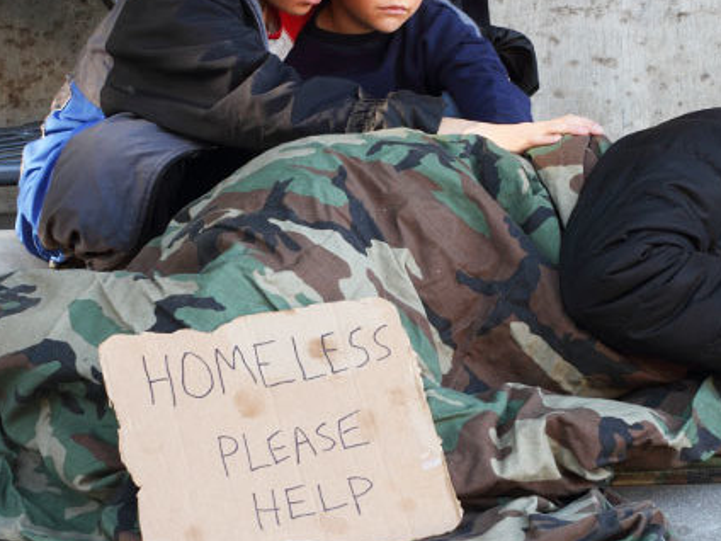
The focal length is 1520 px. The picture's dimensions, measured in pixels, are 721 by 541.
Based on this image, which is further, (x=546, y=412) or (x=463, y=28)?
(x=463, y=28)

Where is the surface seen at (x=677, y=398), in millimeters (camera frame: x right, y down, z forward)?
(476, 193, 2265)

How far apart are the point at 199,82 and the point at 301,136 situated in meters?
0.21

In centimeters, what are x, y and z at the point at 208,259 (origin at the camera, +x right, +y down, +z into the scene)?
(-22, -2, 225)

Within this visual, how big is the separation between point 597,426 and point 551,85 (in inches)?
92.8

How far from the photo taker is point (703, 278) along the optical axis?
7.05 ft

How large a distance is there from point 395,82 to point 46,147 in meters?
0.72

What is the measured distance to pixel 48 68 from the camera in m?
4.13

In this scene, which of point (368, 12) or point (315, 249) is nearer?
point (315, 249)

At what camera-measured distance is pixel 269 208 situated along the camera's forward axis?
7.52 ft

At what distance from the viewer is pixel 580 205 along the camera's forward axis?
7.65ft

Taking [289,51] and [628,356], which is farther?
[289,51]

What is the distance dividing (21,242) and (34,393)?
1.09m

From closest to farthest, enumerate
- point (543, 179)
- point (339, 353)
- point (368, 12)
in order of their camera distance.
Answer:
point (339, 353)
point (543, 179)
point (368, 12)

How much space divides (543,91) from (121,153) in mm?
1819

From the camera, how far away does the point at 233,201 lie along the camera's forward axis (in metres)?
2.35

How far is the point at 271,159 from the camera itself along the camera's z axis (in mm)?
2407

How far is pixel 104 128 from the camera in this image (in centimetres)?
280

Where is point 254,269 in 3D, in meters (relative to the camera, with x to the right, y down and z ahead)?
(-0.15, 0.00, 2.14)

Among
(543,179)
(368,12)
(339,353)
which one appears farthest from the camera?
(368,12)

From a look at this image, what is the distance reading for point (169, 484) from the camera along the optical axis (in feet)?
6.23

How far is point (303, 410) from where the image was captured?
2.00 meters

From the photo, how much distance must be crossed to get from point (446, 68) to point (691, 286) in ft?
3.64
